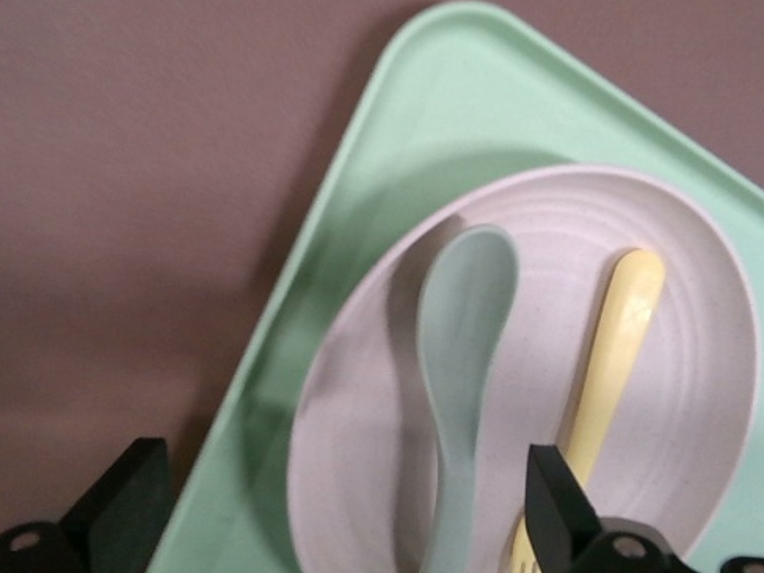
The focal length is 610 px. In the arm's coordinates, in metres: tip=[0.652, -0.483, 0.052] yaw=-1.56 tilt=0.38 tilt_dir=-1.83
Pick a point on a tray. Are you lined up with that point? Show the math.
Tray: pixel (472, 101)
Spot straight below the gripper: (313, 418)
Error right in the image ≈ 0.065 m
Error up in the image ≈ 0.102 m
Image right, in the arm's axes = (cos(yaw), sin(yaw)) = (cos(-1.56), sin(-1.56)) = (0.011, -1.000)
Image up, in the arm's axes = (-sin(yaw), cos(yaw)) = (1.000, 0.011)
Move = error right × image right + error up × image up = 0.065 × (0.011, -1.000) + 0.102 × (1.000, 0.011) = (0.103, -0.064) m
Target = tip + move = (0.652, -0.483) + (0.103, -0.064) = (0.755, -0.547) m
Length of the move = √(0.103² + (-0.064)²) = 0.121 m
Lined up (within 0.02 m)? 0.121 ≥ 0.02, so no
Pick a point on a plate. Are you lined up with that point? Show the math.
Plate: pixel (361, 462)
Spot straight below the gripper: (313, 418)
Error right in the image ≈ 0.018 m
Error up in the image ≈ -0.022 m
Image right, in the arm's axes = (cos(yaw), sin(yaw)) = (cos(-1.56), sin(-1.56)) = (0.011, -1.000)
Image up, in the arm's axes = (-sin(yaw), cos(yaw)) = (1.000, 0.011)
Move = error right × image right + error up × image up = 0.018 × (0.011, -1.000) + (-0.022) × (1.000, 0.011) = (-0.022, -0.018) m
Target = tip + move = (0.652, -0.483) + (-0.022, -0.018) = (0.630, -0.501) m
Length of the move = √((-0.022)² + (-0.018)²) = 0.028 m
Lined up (within 0.02 m)? 0.028 ≥ 0.02, so no
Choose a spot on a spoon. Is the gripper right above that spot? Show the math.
Spoon: pixel (469, 284)
Spot straight below the gripper: (313, 418)
Error right in the image ≈ 0.054 m
Error up in the image ≈ 0.040 m
Image right, in the arm's axes = (cos(yaw), sin(yaw)) = (cos(-1.56), sin(-1.56)) = (0.011, -1.000)
Image up, in the arm's axes = (-sin(yaw), cos(yaw)) = (1.000, 0.011)
Move = error right × image right + error up × image up = 0.054 × (0.011, -1.000) + 0.040 × (1.000, 0.011) = (0.041, -0.054) m
Target = tip + move = (0.652, -0.483) + (0.041, -0.054) = (0.693, -0.537) m
Length of the move = √(0.041² + (-0.054)²) = 0.068 m
Lined up (within 0.02 m)? 0.068 ≥ 0.02, so no
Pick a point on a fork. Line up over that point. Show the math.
Fork: pixel (637, 280)
Spot straight below the gripper: (313, 418)
Error right in the image ≈ 0.127 m
Error up in the image ≈ 0.035 m
Image right, in the arm's axes = (cos(yaw), sin(yaw)) = (cos(-1.56), sin(-1.56)) = (0.011, -1.000)
Image up, in the arm's axes = (-sin(yaw), cos(yaw)) = (1.000, 0.011)
Move = error right × image right + error up × image up = 0.127 × (0.011, -1.000) + 0.035 × (1.000, 0.011) = (0.036, -0.127) m
Target = tip + move = (0.652, -0.483) + (0.036, -0.127) = (0.688, -0.610) m
Length of the move = √(0.036² + (-0.127)²) = 0.132 m
Lined up before the move (within 0.02 m)? 0.132 ≥ 0.02, so no
